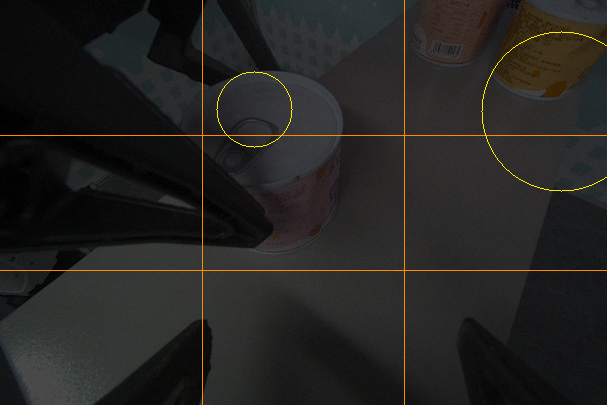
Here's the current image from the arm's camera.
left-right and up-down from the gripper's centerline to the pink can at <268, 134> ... 0.028 m to the left and 0.058 m up.
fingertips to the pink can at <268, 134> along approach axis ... 0.053 m.
